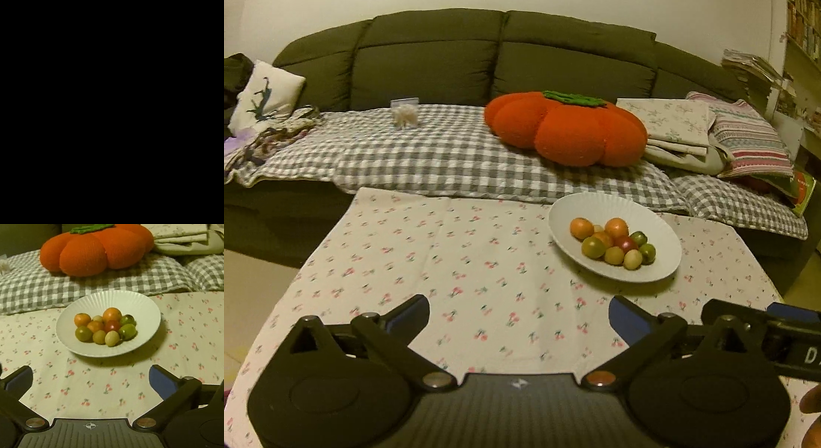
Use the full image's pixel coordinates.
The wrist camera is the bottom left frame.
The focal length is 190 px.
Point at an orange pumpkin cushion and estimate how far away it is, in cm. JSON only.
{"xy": [98, 247], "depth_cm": 45.5}
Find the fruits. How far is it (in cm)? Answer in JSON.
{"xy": [106, 327], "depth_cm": 36.3}
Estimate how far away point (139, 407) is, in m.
0.246
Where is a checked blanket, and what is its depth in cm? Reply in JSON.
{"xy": [20, 291], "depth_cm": 53.7}
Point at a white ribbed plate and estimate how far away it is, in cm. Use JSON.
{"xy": [144, 308], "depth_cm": 38.6}
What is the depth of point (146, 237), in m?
0.495
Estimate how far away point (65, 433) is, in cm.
5.3
